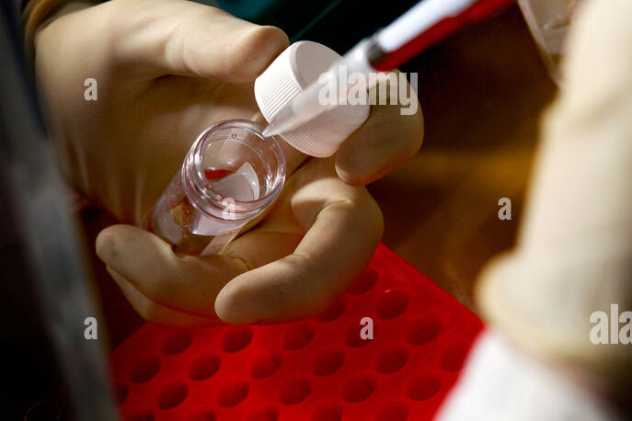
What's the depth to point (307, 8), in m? about 0.556 m
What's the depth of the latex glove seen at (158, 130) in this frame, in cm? about 50.5 cm
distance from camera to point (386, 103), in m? about 0.481 m
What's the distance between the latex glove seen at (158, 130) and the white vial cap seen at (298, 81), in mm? about 80 mm
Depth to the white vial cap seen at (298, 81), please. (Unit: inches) about 17.2 in
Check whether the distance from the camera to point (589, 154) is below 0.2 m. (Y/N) N
